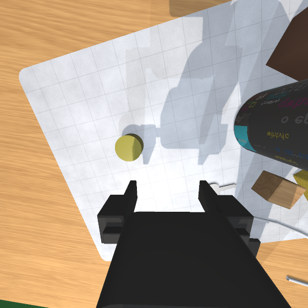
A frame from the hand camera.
(1) I'm wondering how far the spot at <91, 226> is from the cylinder @ <129, 146>. Answer in mm.
Solution: 168
(2) Can you tell how far the spot at <239, 190> is from the camera? Answer in mm.
Solution: 181
(3) What's the distance to the cube @ <278, 189> from the camera position? Answer in mm.
Solution: 145
(4) Please determine how far apart the key @ <222, 187> and the cube @ <278, 189> are. Answer in mm.
Solution: 58
(5) Relative to the camera, is the cylinder @ <129, 146> farther off than the key @ <222, 187>? (yes/no)
Solution: no
(6) Tell me which of the spot at <91, 226> and the spot at <147, 75> sits nearer to the lens.
Solution: spot at <147, 75>
